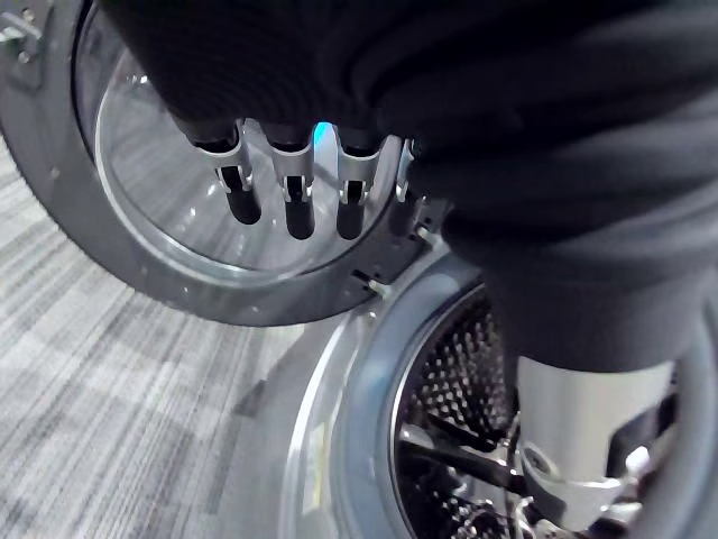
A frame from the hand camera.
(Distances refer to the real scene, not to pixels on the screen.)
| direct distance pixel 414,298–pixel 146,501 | 16.1 inches |
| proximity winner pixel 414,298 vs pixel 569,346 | pixel 569,346 |
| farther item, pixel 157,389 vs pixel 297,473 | pixel 157,389 |
